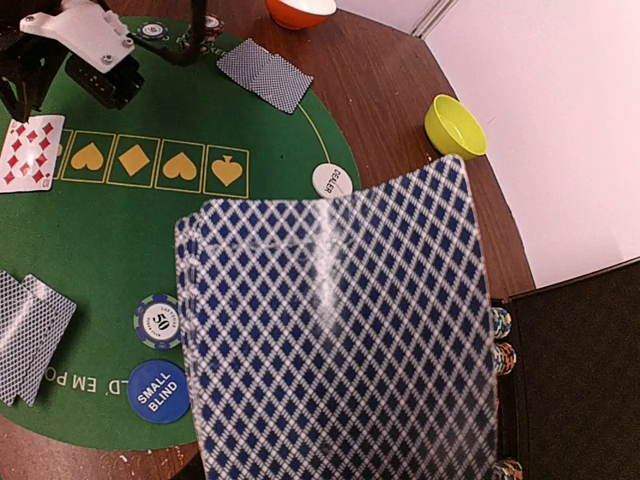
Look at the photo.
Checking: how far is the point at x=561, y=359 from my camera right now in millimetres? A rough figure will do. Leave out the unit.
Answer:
314
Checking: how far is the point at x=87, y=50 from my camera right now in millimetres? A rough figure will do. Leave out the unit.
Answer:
146
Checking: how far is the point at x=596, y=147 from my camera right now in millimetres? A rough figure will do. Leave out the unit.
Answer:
398
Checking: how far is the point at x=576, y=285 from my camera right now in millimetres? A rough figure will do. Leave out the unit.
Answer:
324
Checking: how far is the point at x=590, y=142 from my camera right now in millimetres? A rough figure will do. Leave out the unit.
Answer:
407
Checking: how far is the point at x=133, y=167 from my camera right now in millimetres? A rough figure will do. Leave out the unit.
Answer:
269
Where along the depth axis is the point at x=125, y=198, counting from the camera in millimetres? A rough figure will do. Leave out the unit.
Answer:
256
